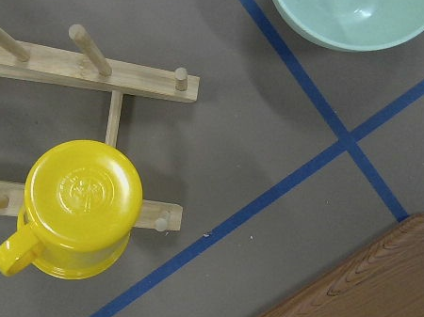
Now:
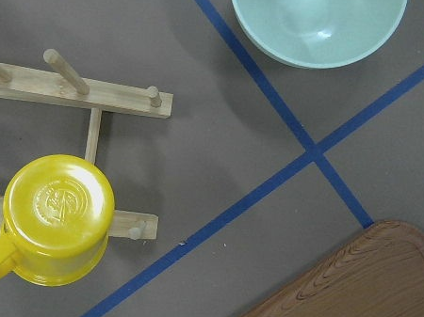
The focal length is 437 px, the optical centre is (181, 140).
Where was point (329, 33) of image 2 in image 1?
[367, 13]
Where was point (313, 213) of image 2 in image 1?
[345, 206]
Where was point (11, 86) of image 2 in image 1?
[29, 65]
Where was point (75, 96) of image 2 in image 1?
[97, 78]
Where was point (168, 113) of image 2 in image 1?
[194, 97]
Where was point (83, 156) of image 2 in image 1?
[104, 142]
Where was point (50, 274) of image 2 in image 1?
[71, 267]
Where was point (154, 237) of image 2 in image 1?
[178, 228]
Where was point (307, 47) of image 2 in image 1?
[344, 28]
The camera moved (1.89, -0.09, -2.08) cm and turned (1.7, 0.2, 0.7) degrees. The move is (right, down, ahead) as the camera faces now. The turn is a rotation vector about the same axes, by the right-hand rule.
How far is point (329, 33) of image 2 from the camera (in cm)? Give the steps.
Same point in image 1: (367, 13)
Lens distortion: small
Corrected for the turn = (367, 13) rotated by (-1.7, -0.2, -0.7) degrees = (362, 25)
Disparity in x = 362 - 329 = 33 px
Pixels from centre = 362 - 181 = 181 px
Depth = (focal length × move right - pixels from centre × move ahead) / disparity = (437 × 1.89 - 181 × (-2.08)) / 33 = (825.93 - (-376.48)) / 33 = 1202.41 / 33 = 36.4 cm
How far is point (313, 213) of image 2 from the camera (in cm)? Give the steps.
Same point in image 1: (345, 206)
Lens distortion: small
Corrected for the turn = (345, 206) rotated by (-1.7, -0.2, -0.7) degrees = (345, 217)
Disparity in x = 345 - 313 = 32 px
Pixels from centre = 345 - 181 = 164 px
Depth = (focal length × move right - pixels from centre × move ahead) / disparity = (437 × 1.89 - 164 × (-2.08)) / 32 = (825.93 - (-341.12)) / 32 = 1167.05 / 32 = 36.5 cm
